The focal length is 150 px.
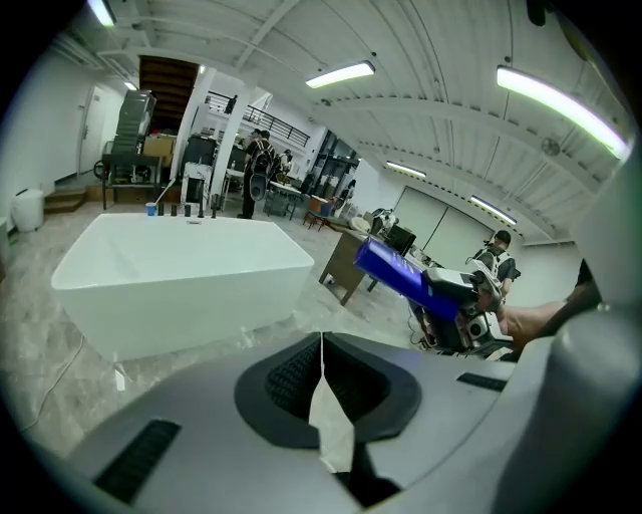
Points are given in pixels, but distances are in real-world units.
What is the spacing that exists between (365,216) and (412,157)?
8.908 feet

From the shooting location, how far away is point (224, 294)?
677mm

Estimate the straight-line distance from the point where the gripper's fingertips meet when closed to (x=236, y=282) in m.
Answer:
0.724

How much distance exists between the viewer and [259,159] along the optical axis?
2.080m

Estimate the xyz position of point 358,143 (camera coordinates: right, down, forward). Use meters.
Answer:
(1.174, -3.493, 3.898)

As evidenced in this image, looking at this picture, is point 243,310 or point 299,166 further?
point 299,166

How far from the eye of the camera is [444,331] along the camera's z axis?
0.177 m

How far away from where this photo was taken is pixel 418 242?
4.804 m

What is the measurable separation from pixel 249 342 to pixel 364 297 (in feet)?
5.205

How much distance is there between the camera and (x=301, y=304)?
146.5cm

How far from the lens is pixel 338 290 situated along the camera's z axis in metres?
1.950

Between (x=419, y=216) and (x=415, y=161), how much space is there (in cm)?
214.3

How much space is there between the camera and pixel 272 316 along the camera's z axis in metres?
1.081

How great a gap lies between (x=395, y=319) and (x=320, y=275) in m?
1.199

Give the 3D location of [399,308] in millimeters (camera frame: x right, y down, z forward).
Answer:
(1241, 796, 2140)

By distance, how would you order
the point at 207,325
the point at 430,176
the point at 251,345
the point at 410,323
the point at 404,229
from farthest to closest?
the point at 430,176
the point at 404,229
the point at 410,323
the point at 251,345
the point at 207,325

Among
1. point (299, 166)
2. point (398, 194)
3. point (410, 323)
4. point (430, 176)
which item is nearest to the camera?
point (410, 323)

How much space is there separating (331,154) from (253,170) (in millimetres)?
3765

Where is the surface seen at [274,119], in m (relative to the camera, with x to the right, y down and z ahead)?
(-1.894, -5.727, 4.867)

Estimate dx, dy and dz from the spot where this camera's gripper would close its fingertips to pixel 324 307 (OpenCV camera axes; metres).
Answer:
(0.040, 0.480, 1.456)

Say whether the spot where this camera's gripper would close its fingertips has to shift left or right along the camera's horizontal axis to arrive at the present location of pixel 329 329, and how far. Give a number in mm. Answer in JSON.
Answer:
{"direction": "right", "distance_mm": 79}

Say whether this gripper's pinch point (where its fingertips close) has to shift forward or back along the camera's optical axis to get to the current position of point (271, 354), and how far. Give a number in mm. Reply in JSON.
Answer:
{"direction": "back", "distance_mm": 41}

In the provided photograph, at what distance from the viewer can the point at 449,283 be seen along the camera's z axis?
16.6 centimetres

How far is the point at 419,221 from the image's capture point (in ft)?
15.267

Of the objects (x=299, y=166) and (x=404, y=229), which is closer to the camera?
(x=404, y=229)

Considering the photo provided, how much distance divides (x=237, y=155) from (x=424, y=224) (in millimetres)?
5791

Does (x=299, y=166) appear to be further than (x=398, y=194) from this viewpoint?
Yes
